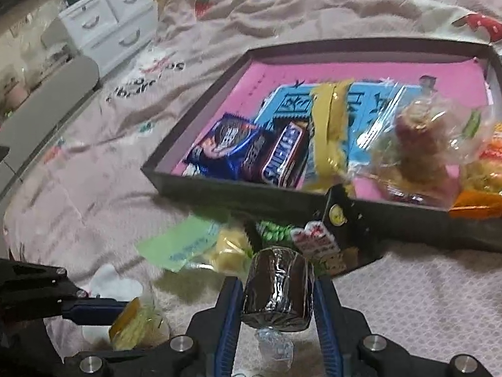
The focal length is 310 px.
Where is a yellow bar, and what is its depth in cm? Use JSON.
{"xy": [330, 128], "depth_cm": 21.4}
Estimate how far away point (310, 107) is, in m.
0.284
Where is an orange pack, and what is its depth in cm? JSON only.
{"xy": [499, 177], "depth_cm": 12.5}
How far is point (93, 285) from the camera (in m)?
0.226
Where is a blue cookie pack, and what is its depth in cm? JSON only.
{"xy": [228, 147], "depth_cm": 24.1}
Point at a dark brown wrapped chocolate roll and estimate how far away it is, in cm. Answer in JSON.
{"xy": [278, 289], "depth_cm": 10.7}
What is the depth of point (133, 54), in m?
1.290
